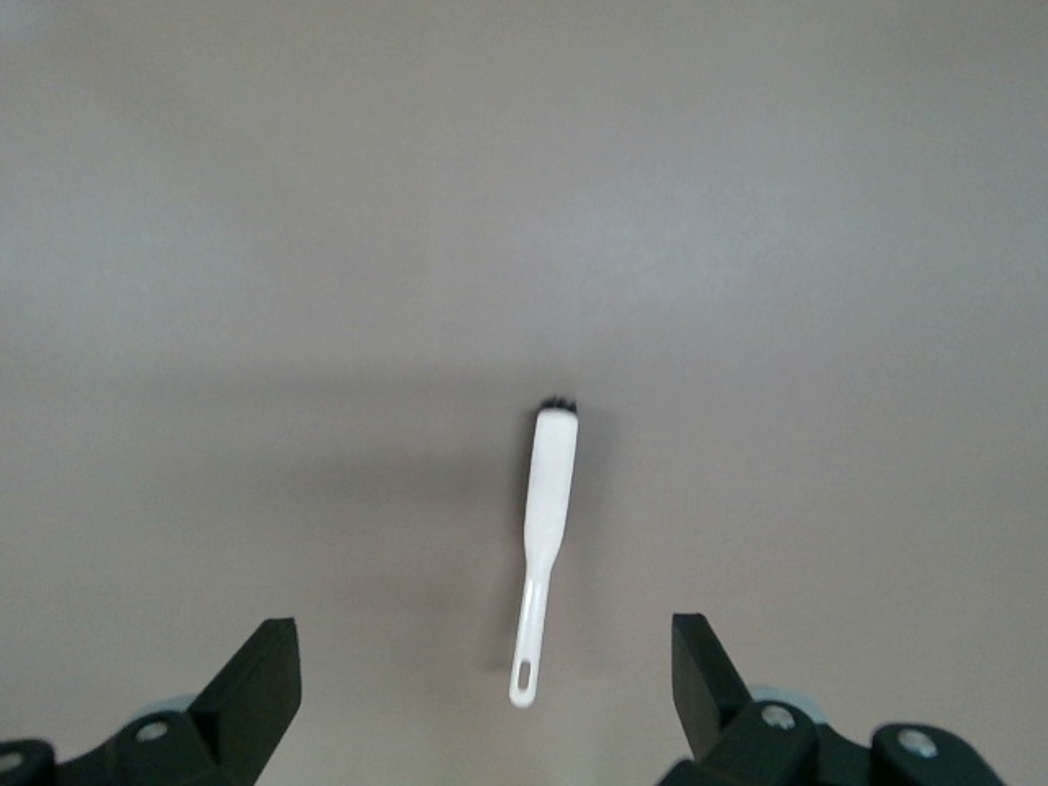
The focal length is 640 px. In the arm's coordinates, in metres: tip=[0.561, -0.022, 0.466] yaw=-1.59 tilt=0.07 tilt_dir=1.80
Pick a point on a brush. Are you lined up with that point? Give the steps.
Brush: at (549, 493)
Where the gripper would land: (543, 392)
Offset right in the picture ≈ 0.006 m
Offset up in the picture ≈ -0.090 m
Picture right, in the arm's axes = (cos(yaw), sin(yaw)) = (cos(-1.59), sin(-1.59)) = (-0.019, -1.000)
Picture up, in the arm's axes = (-sin(yaw), cos(yaw)) = (1.000, -0.019)
Move = offset right * picture right + offset up * picture up = 0.006 * (-0.019, -1.000) + (-0.090) * (1.000, -0.019) = (-0.090, -0.004) m
New position = tip + move = (0.561, -0.022) + (-0.090, -0.004) = (0.471, -0.026) m
Distance to move = sqrt((-0.090)^2 + (-0.004)^2) = 0.090 m
Lined up (within 0.02 m)? 0.090 >= 0.02, so no
